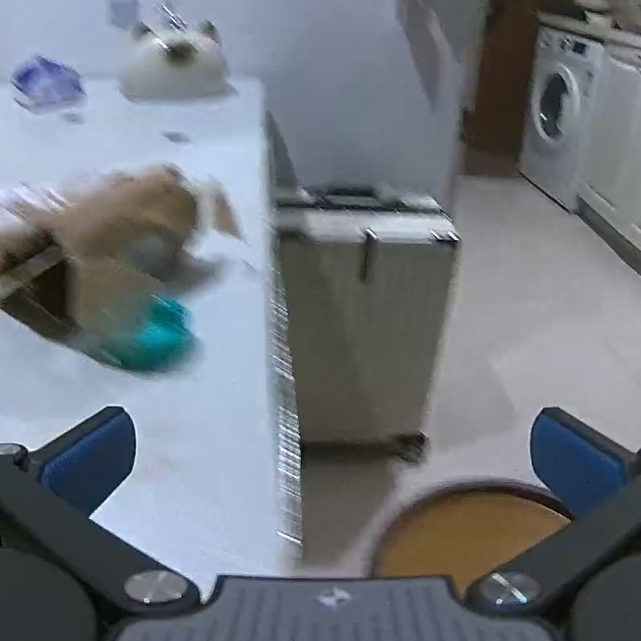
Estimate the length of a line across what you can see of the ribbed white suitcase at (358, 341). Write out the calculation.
Real size ≈ 51.2 cm
Edge pixels: (351, 443), (370, 193)
Size in pixels = √((370 - 351)² + (443 - 193)²) = 251 px
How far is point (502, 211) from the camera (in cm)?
262.2
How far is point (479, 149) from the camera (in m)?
3.292
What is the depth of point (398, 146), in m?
1.172
